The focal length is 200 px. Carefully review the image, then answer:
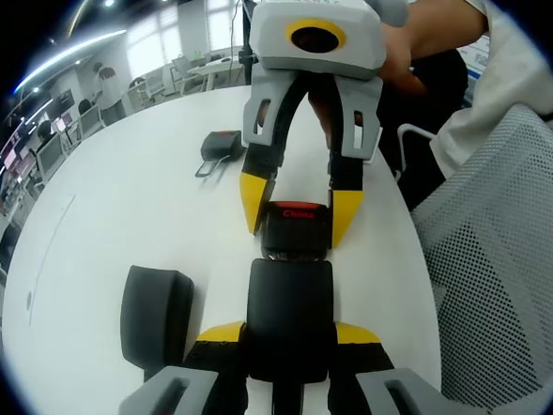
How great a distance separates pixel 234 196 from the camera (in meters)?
0.201

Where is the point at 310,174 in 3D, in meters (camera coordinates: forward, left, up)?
(0.219, -0.038, 0.038)

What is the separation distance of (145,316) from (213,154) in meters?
0.191

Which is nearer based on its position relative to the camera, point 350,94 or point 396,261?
point 350,94

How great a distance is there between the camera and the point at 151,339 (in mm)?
90

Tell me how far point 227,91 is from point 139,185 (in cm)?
40.7

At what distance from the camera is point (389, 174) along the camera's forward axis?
0.221 m

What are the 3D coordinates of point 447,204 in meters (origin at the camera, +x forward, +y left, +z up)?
(0.144, -0.168, 0.009)

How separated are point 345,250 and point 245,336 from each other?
10.6 centimetres

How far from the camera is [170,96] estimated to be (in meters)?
2.714

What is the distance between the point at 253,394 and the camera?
0.282ft

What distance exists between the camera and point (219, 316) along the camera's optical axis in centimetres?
12.4

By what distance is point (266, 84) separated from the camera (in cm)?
12.6

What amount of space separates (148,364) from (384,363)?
0.450 feet

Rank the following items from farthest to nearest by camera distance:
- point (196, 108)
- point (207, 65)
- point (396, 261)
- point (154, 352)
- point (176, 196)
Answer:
1. point (207, 65)
2. point (196, 108)
3. point (176, 196)
4. point (396, 261)
5. point (154, 352)

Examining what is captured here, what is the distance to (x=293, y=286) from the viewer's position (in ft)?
0.335

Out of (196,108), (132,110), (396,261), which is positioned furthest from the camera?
(132,110)

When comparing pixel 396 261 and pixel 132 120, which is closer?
pixel 396 261

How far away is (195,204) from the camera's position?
197mm

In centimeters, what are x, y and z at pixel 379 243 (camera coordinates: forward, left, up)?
(15.8, -9.2, -3.1)

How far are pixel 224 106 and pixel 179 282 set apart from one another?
0.394 m

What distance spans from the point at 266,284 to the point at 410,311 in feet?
0.388

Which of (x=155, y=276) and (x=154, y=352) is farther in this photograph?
(x=155, y=276)
